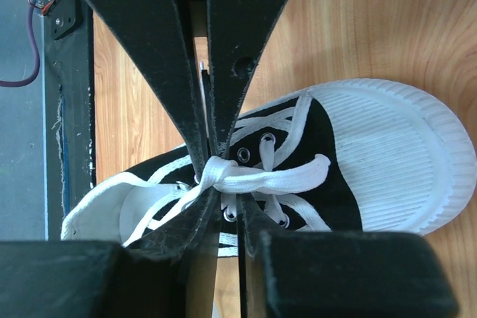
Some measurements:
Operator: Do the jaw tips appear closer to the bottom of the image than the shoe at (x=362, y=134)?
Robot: yes
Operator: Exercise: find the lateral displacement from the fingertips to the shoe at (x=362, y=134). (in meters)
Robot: right by 0.062
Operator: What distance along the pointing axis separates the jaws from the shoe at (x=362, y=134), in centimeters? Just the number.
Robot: 0.9
